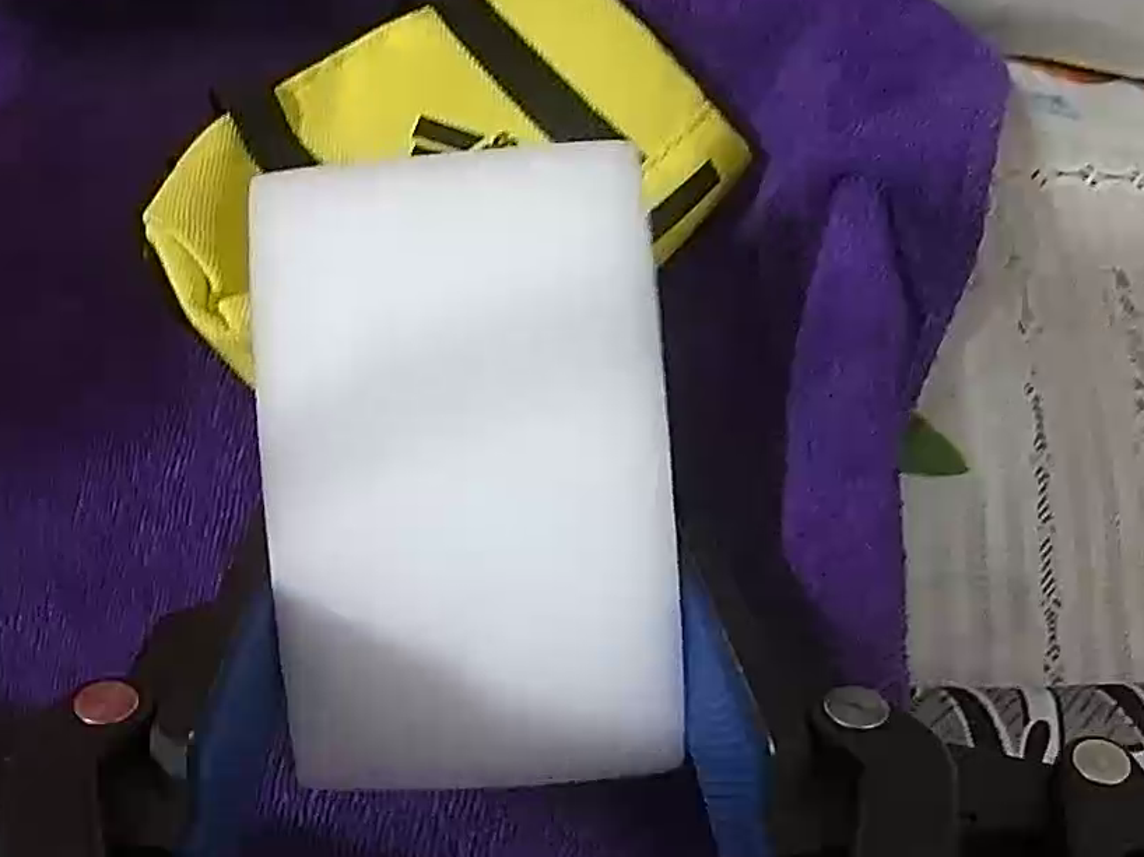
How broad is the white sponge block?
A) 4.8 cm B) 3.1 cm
A
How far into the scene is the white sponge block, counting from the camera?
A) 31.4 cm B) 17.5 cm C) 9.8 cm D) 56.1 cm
C
